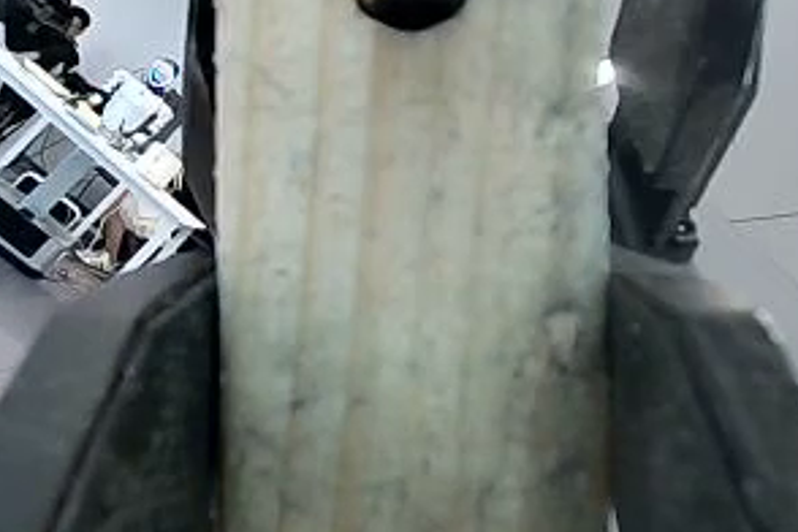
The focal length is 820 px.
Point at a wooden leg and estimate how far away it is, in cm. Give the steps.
Pixel: (411, 234)
Opposite edges: (218, 127), (601, 127)
Size in pixels = 601 - 218 = 383 px
True size ≈ 3.8 cm
Depth = focal length × true size / size in pixels = 820 × 3.8 / 383 = 8.1 cm
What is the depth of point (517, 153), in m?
0.079
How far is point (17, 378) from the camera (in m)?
0.067
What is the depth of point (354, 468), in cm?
8.1
